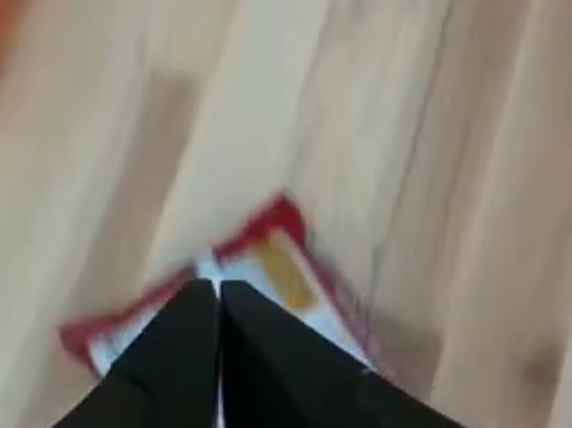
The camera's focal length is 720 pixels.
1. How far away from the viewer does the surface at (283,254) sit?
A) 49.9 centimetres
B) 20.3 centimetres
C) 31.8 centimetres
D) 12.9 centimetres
C)
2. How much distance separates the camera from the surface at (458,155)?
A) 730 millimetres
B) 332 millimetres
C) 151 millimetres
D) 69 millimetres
B)
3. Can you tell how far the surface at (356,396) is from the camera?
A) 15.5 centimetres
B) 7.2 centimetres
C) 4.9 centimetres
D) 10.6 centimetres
B)
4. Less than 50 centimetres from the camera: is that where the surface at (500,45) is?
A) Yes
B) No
A)
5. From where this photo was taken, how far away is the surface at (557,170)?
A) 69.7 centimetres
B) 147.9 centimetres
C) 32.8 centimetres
C)
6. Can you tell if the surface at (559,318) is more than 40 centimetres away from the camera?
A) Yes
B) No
B)
